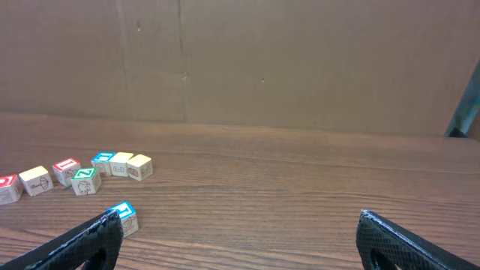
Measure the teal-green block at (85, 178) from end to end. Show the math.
Real size: about 4.2 cm
Edge pixels: (84, 168), (88, 194)
Apparent size = sqrt((88 - 84)^2 + (194 - 168)^2) = 26 px
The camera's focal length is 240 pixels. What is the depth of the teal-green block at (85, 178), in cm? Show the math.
Distance = focal length * real size / apparent size = 240 * 4.2 / 26 = 38.8 cm
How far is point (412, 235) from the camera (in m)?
0.071
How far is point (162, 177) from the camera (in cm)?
42.1
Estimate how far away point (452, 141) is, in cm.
58.7
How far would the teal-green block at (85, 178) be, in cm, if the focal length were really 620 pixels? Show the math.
Distance = focal length * real size / apparent size = 620 * 4.2 / 26 = 100.2 cm
